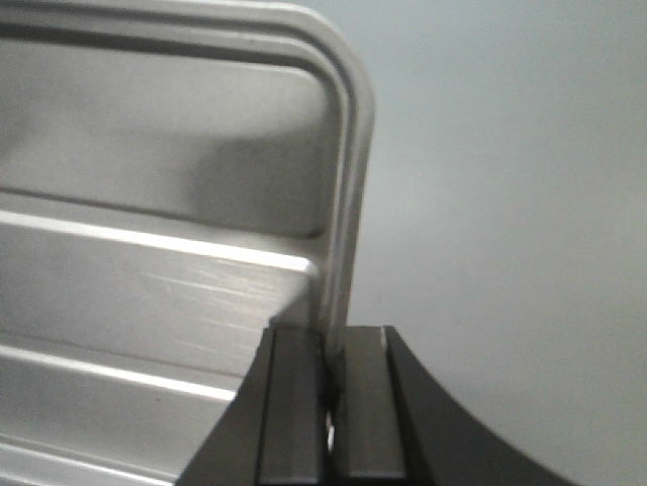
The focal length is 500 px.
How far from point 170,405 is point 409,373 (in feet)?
0.25

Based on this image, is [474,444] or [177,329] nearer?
[474,444]

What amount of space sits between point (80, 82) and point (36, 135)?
19 millimetres

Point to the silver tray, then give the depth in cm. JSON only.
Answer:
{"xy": [163, 152], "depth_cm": 11.3}

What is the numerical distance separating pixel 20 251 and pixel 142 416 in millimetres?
56

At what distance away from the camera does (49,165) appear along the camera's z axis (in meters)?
0.12

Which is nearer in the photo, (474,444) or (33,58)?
(474,444)

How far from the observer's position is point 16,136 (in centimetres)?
11.9

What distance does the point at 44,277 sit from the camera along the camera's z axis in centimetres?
12.9

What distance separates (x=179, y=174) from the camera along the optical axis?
0.375 feet

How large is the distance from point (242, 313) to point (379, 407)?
4.7 cm

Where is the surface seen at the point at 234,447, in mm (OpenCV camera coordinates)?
(-13, 33, 73)

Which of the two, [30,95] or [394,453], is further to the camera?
[30,95]

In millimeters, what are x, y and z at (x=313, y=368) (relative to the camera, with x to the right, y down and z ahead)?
(-2, 29, 100)

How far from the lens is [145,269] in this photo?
0.404 ft

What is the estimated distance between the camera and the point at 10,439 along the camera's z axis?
155 millimetres

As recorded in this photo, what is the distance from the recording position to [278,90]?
0.335ft

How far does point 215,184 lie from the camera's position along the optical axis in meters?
0.11
